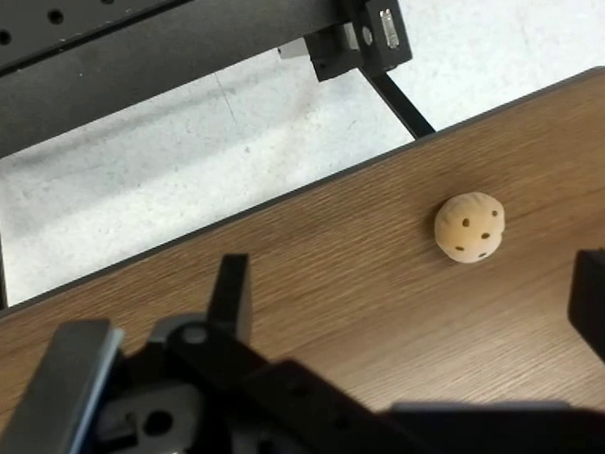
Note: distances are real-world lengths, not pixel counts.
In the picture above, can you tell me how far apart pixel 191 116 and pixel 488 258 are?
2.608ft

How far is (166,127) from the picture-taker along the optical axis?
1120mm

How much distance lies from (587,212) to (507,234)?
0.230ft

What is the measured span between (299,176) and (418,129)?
1.210 ft

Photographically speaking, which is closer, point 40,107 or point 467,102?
point 40,107

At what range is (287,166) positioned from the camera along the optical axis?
1191 millimetres

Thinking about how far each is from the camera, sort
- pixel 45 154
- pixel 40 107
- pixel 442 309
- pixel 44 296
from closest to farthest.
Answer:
pixel 40 107, pixel 44 296, pixel 442 309, pixel 45 154

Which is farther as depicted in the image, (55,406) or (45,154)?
(45,154)

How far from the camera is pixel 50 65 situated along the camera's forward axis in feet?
0.932

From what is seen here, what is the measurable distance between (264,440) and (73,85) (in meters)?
0.247

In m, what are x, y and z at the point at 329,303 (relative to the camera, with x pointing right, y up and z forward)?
(0.020, -0.055, 0.431)

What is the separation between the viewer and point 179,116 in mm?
1120

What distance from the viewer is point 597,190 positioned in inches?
18.00

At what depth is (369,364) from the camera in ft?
1.483

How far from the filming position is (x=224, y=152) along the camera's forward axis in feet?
3.801

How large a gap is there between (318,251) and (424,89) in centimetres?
85.9

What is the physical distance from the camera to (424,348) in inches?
18.11

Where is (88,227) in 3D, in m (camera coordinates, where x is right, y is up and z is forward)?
(-0.405, 0.000, 1.132)

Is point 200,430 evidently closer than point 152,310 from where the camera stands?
Yes

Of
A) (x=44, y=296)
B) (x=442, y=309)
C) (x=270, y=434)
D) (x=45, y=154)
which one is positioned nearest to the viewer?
(x=270, y=434)

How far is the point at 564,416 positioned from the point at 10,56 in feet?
0.910

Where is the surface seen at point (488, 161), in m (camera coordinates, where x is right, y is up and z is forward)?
(0.137, 0.048, 0.432)

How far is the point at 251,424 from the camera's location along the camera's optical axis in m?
0.091
